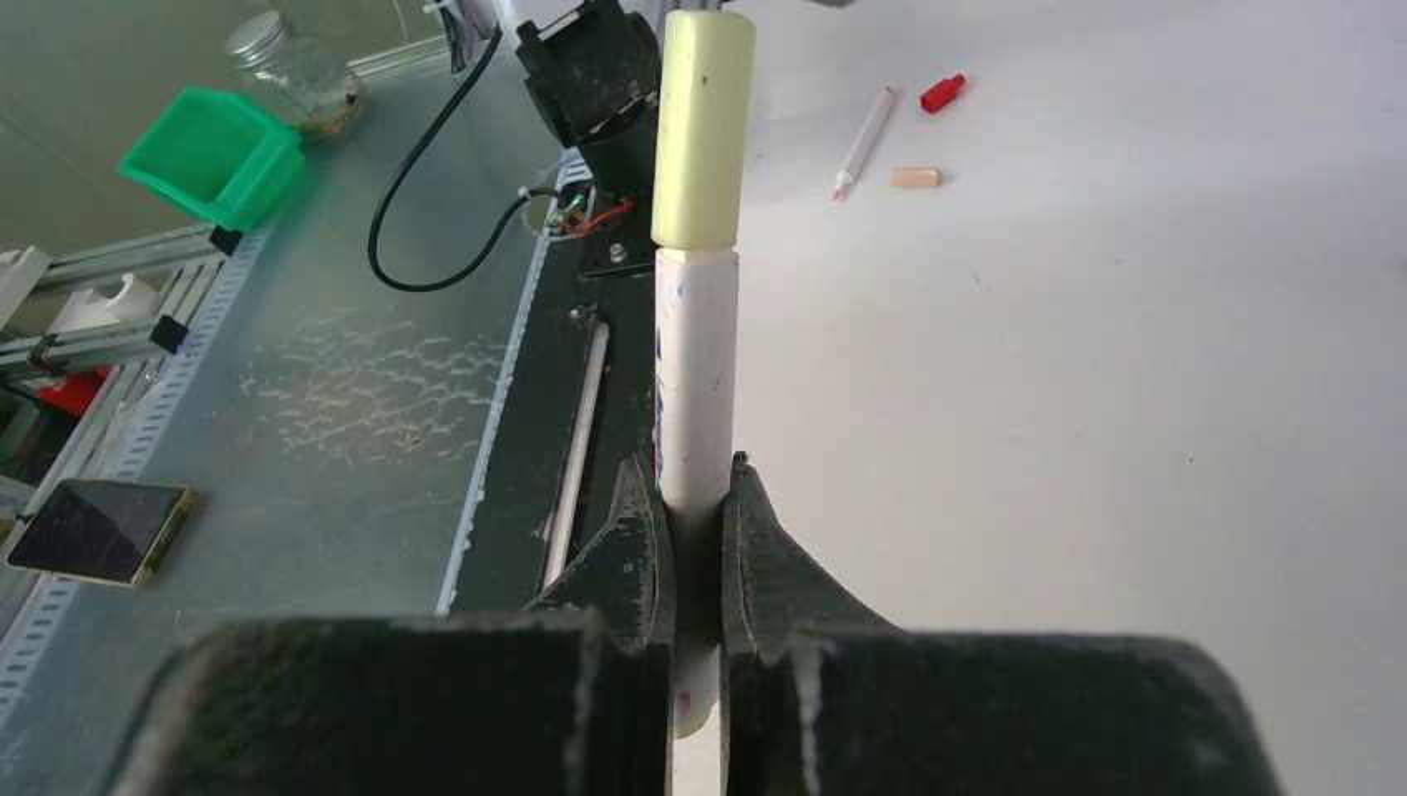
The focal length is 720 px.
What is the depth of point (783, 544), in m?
0.10
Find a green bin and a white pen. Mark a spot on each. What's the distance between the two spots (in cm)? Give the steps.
Green bin: at (213, 153), depth ≈ 78.3 cm
White pen: at (694, 382), depth ≈ 10.5 cm
Offset across the image ≈ 61.0 cm
Depth offset = 78.3 - 10.5 = 67.8 cm
Distance = √(offset across the image² + depth offset²) = √(61.0² + 67.8²) = 91.2 cm
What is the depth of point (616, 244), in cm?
53.7
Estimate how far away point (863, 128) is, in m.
0.52
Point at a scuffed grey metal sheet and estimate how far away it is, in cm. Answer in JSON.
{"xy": [365, 382], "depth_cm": 55.4}
